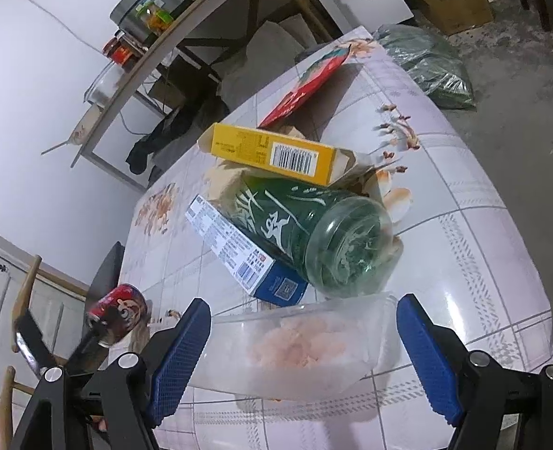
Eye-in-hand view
* **distance camera to pixel x=127, y=315:** 35 cm
* **pixel x=259, y=79 observed depth:** 117 cm
* **pixel x=162, y=245 vs pixel x=238, y=31 nearer:** pixel x=162, y=245
